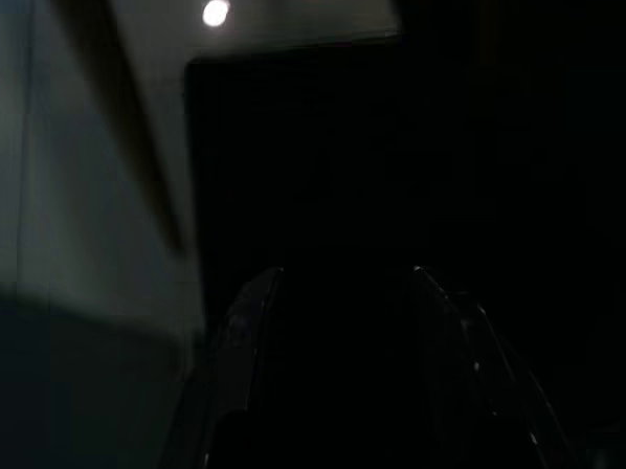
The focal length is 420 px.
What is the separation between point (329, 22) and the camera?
918 mm

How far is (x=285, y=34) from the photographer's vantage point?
0.914 meters

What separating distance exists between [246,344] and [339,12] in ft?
3.232

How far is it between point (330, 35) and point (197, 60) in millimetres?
282

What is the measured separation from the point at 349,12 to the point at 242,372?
39.08 inches

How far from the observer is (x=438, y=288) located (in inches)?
3.65

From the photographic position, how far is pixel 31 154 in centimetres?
85.0

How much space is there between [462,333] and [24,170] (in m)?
0.972

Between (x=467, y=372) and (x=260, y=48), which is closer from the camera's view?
(x=467, y=372)

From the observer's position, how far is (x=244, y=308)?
88 millimetres

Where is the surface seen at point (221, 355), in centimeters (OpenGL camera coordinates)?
(-1.6, -2.2, -7.7)

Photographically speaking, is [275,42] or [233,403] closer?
[233,403]

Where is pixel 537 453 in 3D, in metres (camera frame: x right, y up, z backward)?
(0.032, -0.032, -0.061)

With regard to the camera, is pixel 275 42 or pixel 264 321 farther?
pixel 275 42

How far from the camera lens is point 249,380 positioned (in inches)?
2.79

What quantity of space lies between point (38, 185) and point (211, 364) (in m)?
0.918

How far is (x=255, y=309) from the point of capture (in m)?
0.087

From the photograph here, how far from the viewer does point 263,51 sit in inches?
35.10

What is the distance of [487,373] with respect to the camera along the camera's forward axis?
71mm

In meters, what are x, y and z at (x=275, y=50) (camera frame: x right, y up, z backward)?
(-0.074, 0.380, -0.891)

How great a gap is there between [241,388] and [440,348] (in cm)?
4.2
